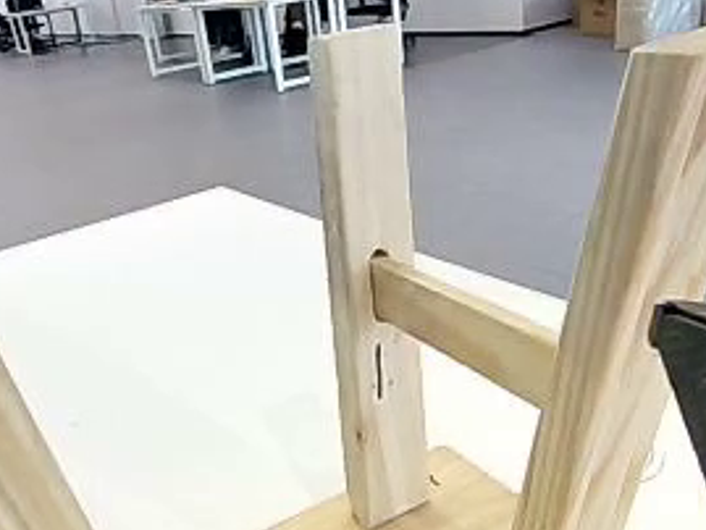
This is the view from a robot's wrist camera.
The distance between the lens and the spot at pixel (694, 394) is 9.6 centimetres.
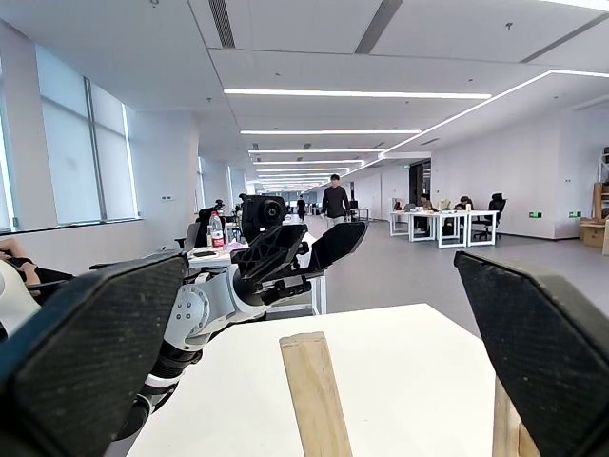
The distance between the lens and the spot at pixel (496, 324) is 7.6 centimetres.
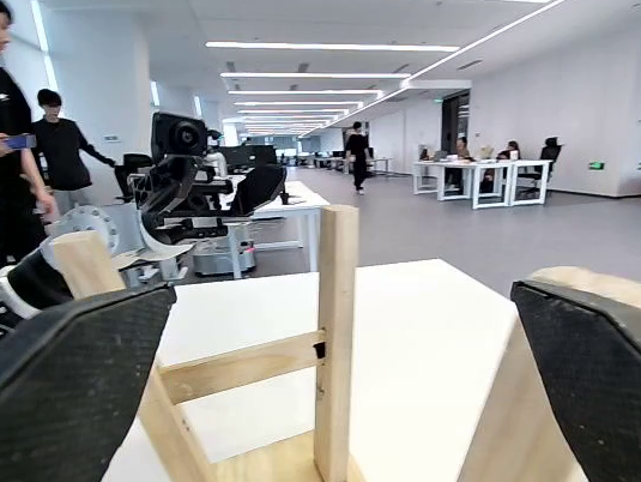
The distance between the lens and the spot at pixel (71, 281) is 20.2 centimetres.
